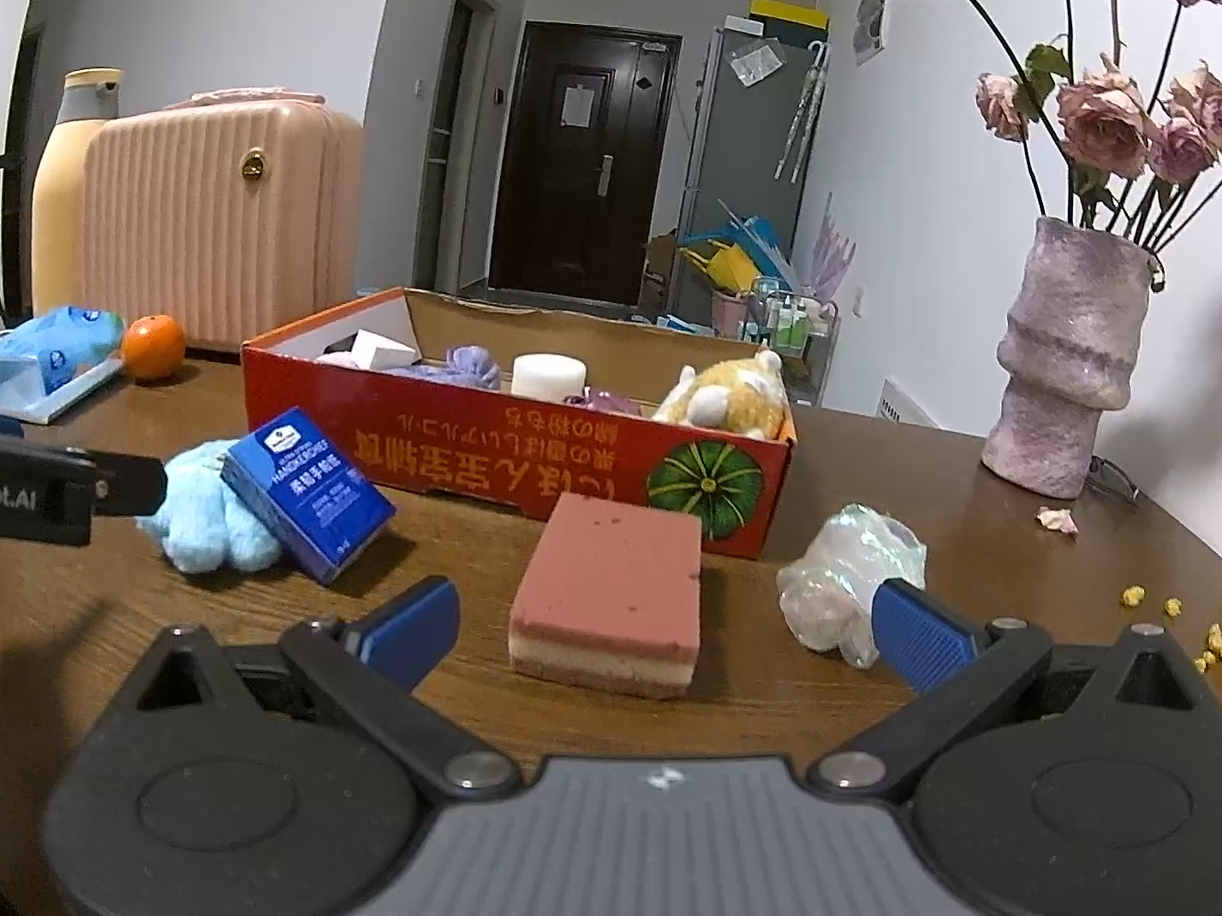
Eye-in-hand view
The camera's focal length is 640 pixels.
Prompt: How wide should I open the fingers to get around the sponge located at (610, 594) (millimetres)? A rough figure will do.
Response: 71

Prompt: Can you tell me which is farther away, the red box located at (530, 431) or the sponge located at (610, 594)?
Response: red box

